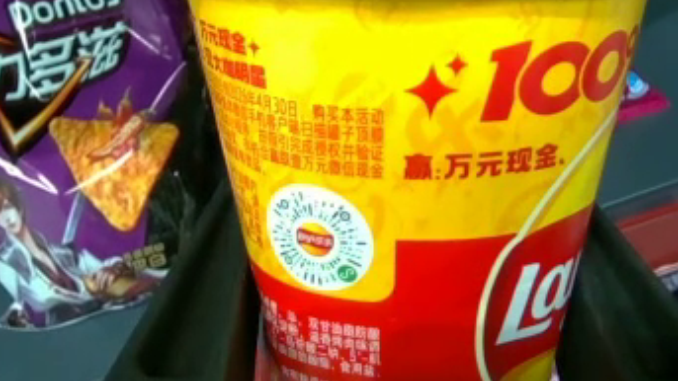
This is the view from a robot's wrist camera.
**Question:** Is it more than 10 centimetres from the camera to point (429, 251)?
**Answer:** no

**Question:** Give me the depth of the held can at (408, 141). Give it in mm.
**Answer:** About 69 millimetres.

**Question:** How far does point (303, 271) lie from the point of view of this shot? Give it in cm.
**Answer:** Maybe 8.2 centimetres.

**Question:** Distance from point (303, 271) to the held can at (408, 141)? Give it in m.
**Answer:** My estimate is 0.024 metres.

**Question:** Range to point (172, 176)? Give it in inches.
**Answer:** About 14.7 inches from the camera.

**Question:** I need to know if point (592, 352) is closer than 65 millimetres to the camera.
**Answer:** no

